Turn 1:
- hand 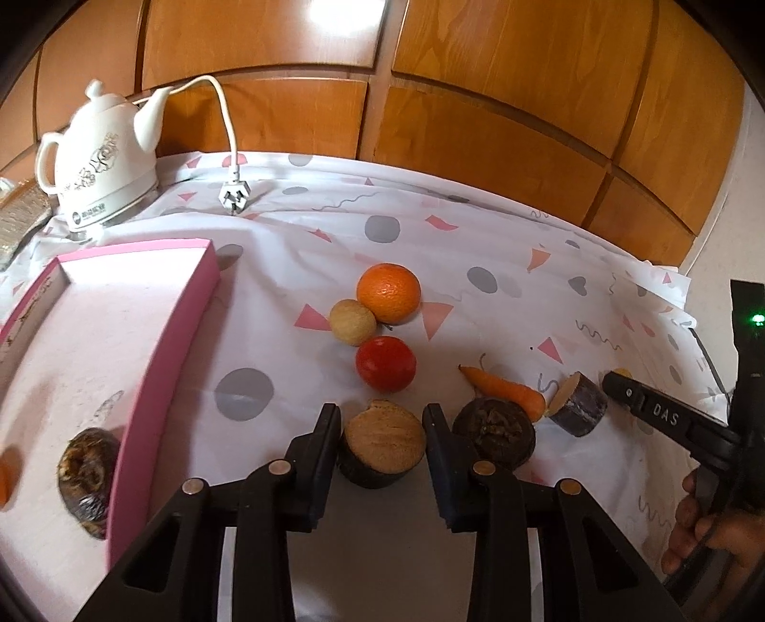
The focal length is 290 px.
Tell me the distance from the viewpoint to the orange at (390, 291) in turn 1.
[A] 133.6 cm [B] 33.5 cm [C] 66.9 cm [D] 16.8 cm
[D] 16.8 cm

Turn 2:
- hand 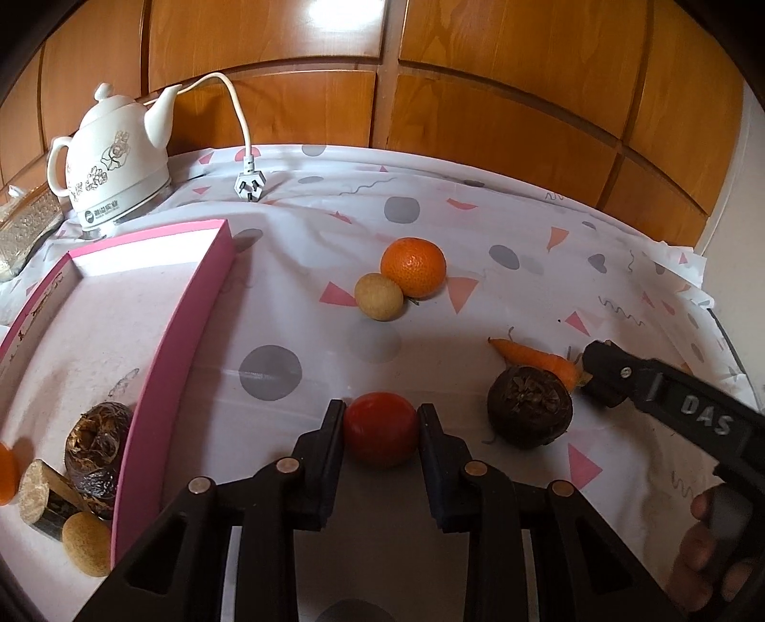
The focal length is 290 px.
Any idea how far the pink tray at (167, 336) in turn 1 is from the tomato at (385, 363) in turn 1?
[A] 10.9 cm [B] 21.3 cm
[A] 10.9 cm

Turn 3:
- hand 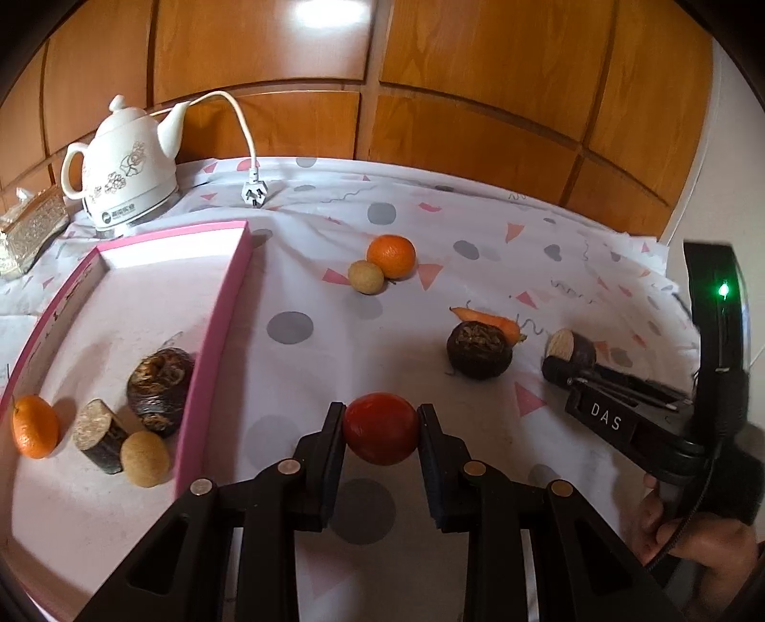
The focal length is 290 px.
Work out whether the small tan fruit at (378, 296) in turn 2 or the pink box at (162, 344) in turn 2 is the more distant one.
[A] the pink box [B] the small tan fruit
[B] the small tan fruit

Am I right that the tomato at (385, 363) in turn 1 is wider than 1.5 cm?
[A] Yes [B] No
[A] Yes

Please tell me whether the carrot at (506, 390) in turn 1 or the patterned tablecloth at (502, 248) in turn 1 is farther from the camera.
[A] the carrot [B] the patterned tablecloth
[B] the patterned tablecloth

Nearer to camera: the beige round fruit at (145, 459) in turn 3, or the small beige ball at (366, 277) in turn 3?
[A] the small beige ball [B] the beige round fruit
[B] the beige round fruit

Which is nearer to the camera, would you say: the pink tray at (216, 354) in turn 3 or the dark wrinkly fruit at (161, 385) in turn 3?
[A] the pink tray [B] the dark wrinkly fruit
[B] the dark wrinkly fruit

